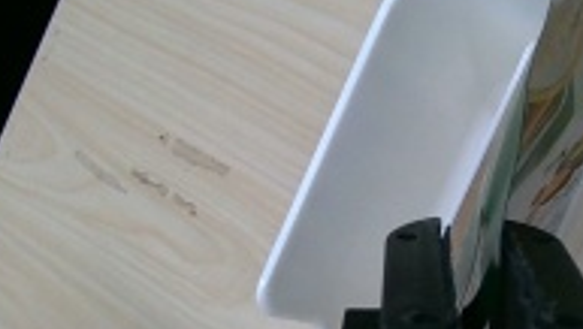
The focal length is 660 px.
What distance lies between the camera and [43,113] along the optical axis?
411mm

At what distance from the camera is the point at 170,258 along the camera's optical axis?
34.2cm

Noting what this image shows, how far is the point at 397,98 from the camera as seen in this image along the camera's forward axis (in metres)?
0.21

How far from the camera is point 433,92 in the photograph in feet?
0.75

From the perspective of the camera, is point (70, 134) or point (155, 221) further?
point (70, 134)

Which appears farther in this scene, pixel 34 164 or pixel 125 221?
pixel 34 164

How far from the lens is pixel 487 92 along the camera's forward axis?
26.0 cm

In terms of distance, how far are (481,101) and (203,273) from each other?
159 millimetres

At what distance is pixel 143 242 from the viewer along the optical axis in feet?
1.16

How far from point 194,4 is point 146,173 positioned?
0.09 meters

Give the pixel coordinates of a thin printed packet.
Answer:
[572,55]

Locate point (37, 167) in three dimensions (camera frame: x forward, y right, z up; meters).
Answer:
(0.406, -0.142, -0.003)

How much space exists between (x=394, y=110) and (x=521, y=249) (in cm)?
12.9

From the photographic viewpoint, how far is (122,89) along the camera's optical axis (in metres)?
0.38

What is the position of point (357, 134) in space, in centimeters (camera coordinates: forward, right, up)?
(20.6, 2.1, 0.9)

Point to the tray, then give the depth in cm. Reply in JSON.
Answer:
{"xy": [367, 134], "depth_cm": 20.9}

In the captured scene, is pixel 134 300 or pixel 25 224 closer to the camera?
pixel 134 300

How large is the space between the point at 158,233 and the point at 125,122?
0.218ft

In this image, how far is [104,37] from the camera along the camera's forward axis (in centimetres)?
39.4
